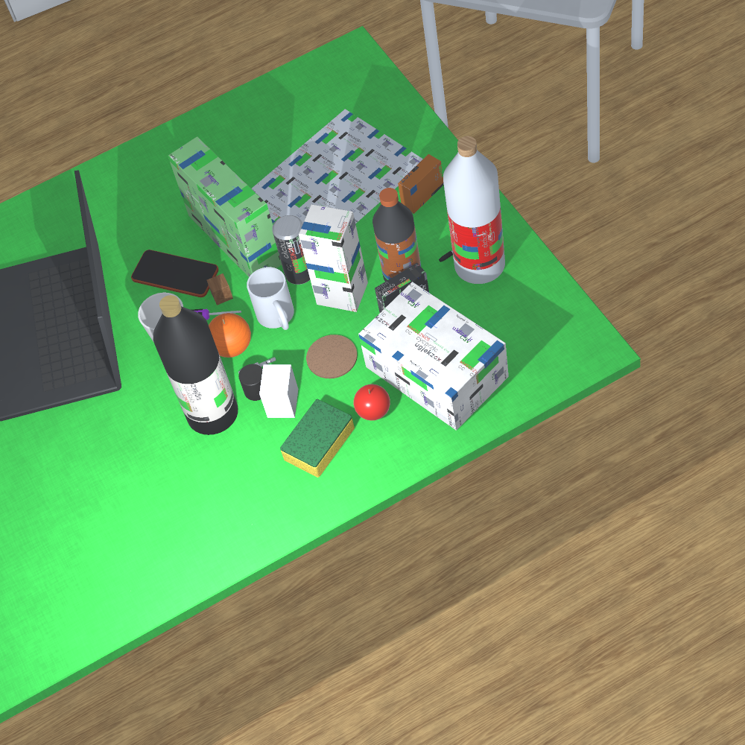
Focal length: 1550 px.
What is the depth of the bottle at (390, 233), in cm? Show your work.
Actual size ≈ 6.5 cm
Edges: (376, 236), (414, 229)
Size in the image = √((414 - 376)² + (236 - 229)²) = 39 px
Depth = focal length · actual size / size in the image = 1550 · 6.5 / 39 = 258.3 cm
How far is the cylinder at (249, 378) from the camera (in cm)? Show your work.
Actual size ≈ 5.7 cm
Edges: (248, 398), (251, 364)
Size in the image = √((251 - 248)² + (398 - 364)²) = 34 px
Depth = focal length · actual size / size in the image = 1550 · 5.7 / 34 = 259.9 cm
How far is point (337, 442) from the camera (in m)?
2.489
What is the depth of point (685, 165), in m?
3.612
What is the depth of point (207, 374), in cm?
242.2
